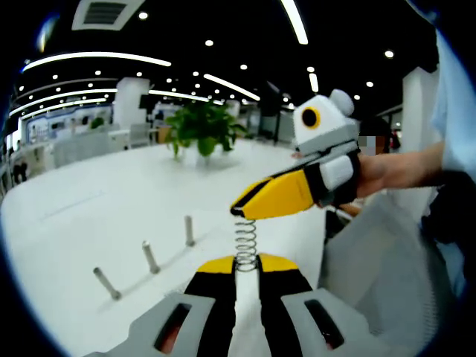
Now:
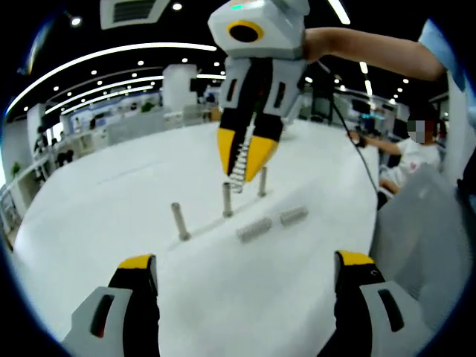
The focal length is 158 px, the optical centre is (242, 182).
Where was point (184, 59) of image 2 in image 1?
[139, 73]
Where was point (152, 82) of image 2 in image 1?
[106, 94]
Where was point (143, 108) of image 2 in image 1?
[94, 123]
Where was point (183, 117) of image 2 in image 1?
[130, 136]
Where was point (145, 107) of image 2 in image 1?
[95, 122]
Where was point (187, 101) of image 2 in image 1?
[136, 119]
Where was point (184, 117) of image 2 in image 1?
[131, 136]
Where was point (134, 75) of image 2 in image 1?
[90, 85]
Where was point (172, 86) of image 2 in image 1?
[123, 101]
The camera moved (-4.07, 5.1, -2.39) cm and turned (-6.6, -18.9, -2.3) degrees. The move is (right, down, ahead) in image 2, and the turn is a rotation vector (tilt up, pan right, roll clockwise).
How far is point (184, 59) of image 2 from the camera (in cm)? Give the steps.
Match in image 1: (139, 73)
Lens distortion: too large to triangulate
Estimated depth ≈ 372.6 cm
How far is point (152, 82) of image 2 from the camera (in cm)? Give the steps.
Match in image 1: (106, 94)
Lens distortion: too large to triangulate
Estimated depth ≈ 404.0 cm
